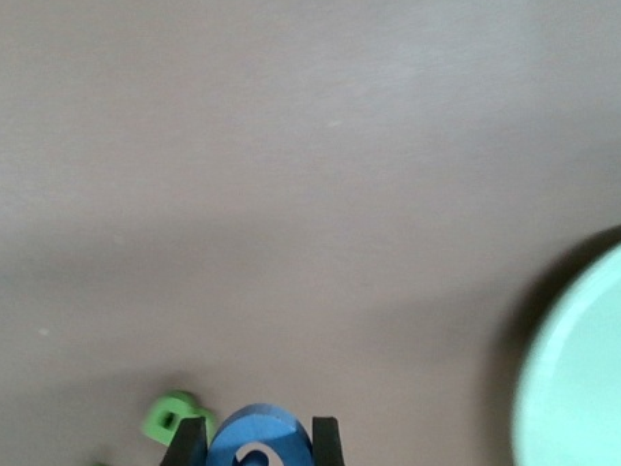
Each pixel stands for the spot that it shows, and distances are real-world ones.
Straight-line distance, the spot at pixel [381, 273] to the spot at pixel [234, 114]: 11 centimetres.
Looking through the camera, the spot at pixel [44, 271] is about 25 centimetres away.
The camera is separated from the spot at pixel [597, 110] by 27 centimetres.
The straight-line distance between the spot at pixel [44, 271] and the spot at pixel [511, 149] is 23 centimetres.
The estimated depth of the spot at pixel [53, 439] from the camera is 26 centimetres.
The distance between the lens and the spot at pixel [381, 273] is 26 centimetres.
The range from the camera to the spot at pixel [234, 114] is 25 centimetres.
